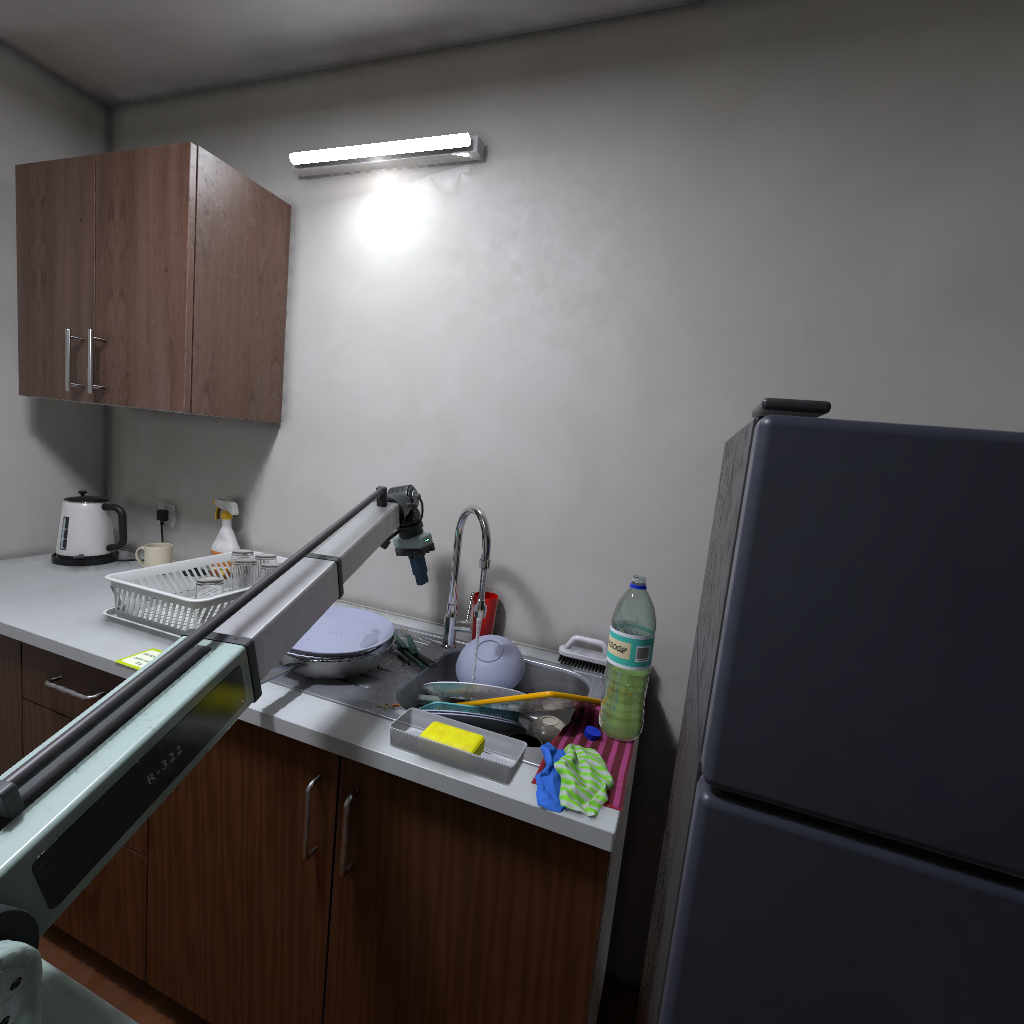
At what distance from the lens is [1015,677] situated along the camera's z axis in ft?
1.44

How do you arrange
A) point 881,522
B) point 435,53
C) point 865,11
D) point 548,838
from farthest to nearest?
point 435,53 → point 865,11 → point 548,838 → point 881,522

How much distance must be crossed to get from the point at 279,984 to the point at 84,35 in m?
2.47

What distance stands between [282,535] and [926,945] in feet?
5.53

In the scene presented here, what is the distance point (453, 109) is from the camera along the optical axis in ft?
4.44

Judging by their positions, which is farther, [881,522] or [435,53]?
[435,53]

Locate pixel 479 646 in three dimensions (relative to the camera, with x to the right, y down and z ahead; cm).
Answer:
(-8.2, 33.9, 127.6)

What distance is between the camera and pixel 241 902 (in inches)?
41.49

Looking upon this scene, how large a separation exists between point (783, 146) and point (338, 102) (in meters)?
1.22

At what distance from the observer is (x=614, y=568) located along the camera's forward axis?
130.8 cm

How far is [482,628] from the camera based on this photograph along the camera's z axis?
1378 millimetres

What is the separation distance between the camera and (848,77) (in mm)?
1058

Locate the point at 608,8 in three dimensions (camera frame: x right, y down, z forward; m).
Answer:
(0.224, -1.171, 1.179)

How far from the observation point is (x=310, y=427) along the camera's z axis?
1.60 metres

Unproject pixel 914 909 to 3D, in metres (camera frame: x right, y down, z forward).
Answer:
(0.379, 0.375, 0.478)

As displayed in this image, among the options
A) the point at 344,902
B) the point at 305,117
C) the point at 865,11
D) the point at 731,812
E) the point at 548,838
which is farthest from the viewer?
the point at 305,117

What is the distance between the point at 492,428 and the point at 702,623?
75.2cm

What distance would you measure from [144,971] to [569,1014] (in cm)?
105.2

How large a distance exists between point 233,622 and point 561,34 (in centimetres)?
151.9

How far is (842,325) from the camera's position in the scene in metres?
1.10

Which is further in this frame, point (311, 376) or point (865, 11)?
point (311, 376)

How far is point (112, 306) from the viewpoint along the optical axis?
137.9 centimetres
